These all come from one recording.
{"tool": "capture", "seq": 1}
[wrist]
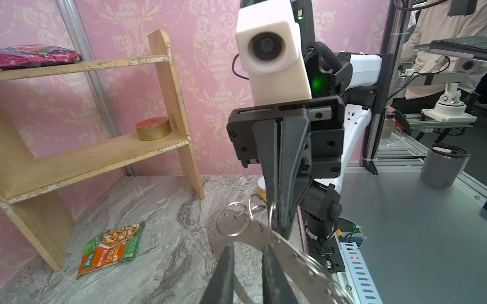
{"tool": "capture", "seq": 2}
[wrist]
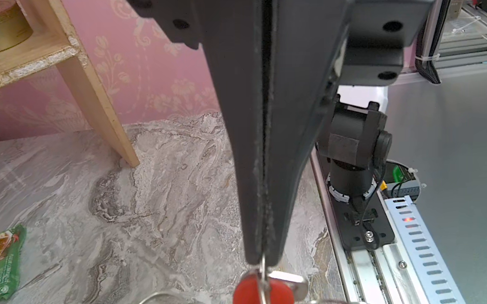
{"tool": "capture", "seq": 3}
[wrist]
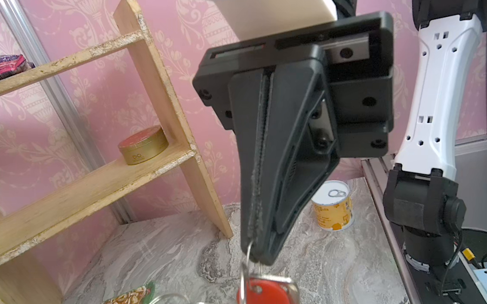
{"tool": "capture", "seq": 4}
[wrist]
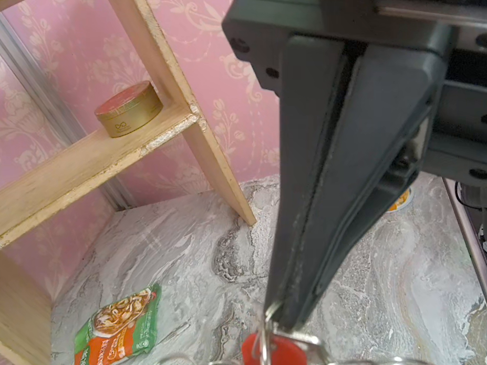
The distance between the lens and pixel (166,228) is 735 mm.
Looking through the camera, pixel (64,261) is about 765 mm away.
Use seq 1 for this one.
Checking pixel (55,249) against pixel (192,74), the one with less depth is pixel (55,249).
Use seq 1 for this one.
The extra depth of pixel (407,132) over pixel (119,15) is 277 mm.
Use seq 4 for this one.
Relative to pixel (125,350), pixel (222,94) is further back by 210 mm.
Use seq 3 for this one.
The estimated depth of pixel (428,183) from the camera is 355 mm.
